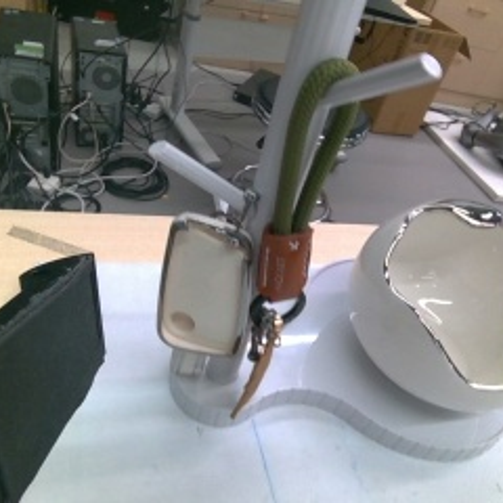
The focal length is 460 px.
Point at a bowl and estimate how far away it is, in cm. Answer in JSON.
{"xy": [436, 271], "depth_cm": 33.0}
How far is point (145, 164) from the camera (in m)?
1.593
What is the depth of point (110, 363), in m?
0.274
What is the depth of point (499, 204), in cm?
207.3
